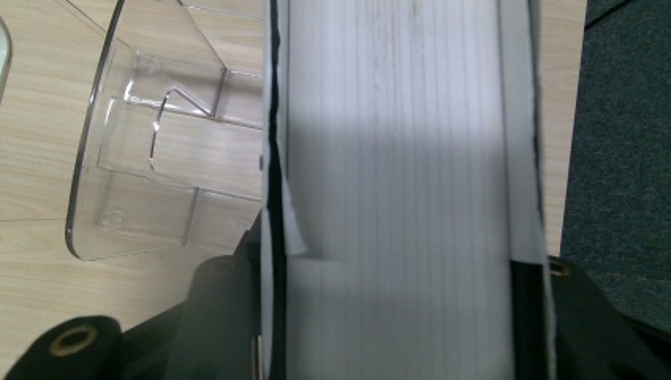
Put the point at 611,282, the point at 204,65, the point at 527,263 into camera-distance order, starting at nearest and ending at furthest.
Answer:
the point at 527,263 → the point at 204,65 → the point at 611,282

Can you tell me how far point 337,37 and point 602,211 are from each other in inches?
45.21

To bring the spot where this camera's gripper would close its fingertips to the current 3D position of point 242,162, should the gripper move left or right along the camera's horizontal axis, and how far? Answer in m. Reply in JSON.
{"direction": "left", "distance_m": 0.081}

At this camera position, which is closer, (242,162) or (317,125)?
(317,125)

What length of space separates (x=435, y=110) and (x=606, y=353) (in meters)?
0.049

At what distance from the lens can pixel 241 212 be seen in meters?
0.267

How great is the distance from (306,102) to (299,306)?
0.041 meters

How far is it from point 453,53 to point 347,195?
36mm

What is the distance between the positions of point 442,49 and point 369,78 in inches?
0.63

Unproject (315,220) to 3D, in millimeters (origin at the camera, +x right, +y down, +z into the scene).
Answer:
(-4, 6, 70)

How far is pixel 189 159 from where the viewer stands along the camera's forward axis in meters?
0.270

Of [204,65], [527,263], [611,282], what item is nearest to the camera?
[527,263]

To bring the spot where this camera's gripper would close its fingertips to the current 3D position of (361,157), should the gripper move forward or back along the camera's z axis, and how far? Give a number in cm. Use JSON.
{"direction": "back", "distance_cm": 4.3}

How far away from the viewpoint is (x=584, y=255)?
0.939 meters

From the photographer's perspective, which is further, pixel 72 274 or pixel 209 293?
pixel 72 274

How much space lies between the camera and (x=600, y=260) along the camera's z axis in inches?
36.90

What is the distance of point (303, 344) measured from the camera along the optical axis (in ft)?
0.225

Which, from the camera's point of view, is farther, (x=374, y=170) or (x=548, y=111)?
(x=548, y=111)

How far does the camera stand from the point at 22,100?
10.78 inches

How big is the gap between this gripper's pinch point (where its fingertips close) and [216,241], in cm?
18.6

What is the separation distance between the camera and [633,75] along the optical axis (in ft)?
3.168

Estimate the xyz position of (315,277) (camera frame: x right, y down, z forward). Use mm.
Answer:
(-4, 18, 69)

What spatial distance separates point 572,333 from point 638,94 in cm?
125.3

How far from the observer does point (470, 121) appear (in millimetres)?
69

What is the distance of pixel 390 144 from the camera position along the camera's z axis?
7.0 centimetres

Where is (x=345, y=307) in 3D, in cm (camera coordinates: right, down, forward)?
(0.2, 2.4, 6.9)

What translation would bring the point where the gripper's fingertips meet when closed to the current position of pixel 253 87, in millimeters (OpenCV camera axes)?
(-73, -87, 161)
